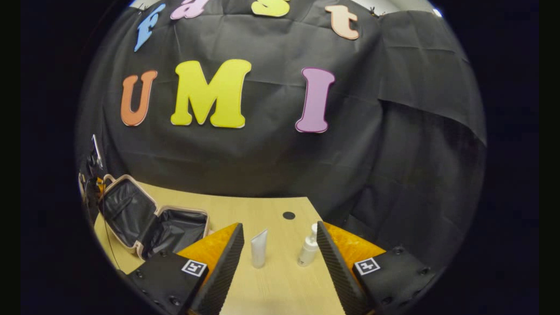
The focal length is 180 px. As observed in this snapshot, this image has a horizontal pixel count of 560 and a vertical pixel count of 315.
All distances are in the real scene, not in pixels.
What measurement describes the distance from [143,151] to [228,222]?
1.880 ft

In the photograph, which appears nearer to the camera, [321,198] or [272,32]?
[272,32]

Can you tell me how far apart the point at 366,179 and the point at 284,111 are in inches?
26.28

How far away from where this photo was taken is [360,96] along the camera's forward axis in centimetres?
81.7

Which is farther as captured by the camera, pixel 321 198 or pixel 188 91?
pixel 321 198

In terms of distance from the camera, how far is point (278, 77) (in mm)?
705

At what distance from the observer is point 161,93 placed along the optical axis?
0.625 m

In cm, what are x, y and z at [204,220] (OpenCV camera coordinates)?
(-26.9, 25.4, 55.9)

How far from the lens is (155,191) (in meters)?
0.711

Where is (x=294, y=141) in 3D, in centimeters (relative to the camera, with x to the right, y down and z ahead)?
(6.7, -8.6, 80.1)

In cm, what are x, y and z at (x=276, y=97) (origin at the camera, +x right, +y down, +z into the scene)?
(-1.3, -29.1, 72.4)

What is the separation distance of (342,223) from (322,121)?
765 millimetres

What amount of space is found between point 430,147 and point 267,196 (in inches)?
35.08

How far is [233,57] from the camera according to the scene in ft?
2.102

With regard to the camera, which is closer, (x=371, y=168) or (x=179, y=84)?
(x=179, y=84)

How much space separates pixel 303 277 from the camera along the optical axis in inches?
16.39

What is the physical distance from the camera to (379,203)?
884mm

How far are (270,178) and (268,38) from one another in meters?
0.757

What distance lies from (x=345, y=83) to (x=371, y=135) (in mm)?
350

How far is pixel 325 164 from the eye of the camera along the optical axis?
878 millimetres

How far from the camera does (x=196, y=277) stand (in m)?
0.058
